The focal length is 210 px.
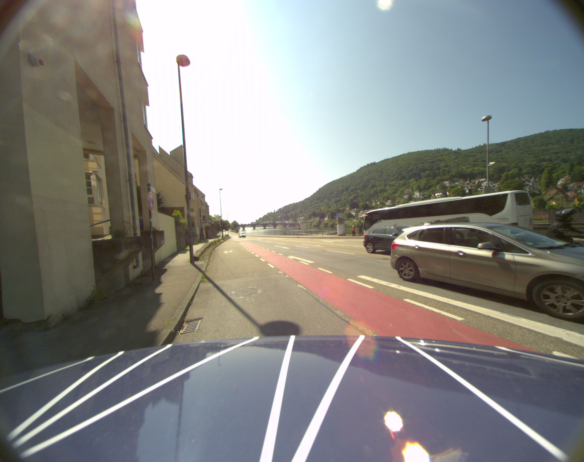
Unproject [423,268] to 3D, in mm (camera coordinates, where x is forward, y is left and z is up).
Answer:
(5158, -3273, -874)

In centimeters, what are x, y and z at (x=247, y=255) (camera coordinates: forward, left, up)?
(1423, 314, -153)

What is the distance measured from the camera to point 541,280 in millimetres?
3256

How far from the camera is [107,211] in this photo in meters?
6.08

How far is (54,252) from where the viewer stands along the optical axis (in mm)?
3449

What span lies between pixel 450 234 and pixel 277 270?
5.89 metres

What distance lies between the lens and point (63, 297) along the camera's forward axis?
3.60 meters

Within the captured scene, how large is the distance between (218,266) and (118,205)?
4953 mm

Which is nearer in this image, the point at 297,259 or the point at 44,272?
the point at 44,272

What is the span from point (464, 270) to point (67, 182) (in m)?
8.05

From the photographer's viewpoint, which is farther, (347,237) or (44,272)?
(347,237)

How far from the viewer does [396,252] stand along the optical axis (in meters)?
6.09

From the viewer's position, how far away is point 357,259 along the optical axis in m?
10.5

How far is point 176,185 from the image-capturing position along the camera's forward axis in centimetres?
3132

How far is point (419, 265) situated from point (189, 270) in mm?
8878

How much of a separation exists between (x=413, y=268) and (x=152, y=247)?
8.97 m

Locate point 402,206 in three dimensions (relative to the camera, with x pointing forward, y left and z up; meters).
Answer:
(19.61, -10.48, 2.50)

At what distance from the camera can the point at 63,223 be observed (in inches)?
147

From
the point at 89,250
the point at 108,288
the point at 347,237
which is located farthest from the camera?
the point at 347,237

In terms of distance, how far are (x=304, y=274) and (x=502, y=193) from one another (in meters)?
14.8

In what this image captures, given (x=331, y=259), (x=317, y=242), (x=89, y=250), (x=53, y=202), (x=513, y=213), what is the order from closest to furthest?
(x=53, y=202) < (x=89, y=250) < (x=331, y=259) < (x=513, y=213) < (x=317, y=242)

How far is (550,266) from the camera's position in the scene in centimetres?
322

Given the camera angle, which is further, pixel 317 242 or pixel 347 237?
pixel 347 237
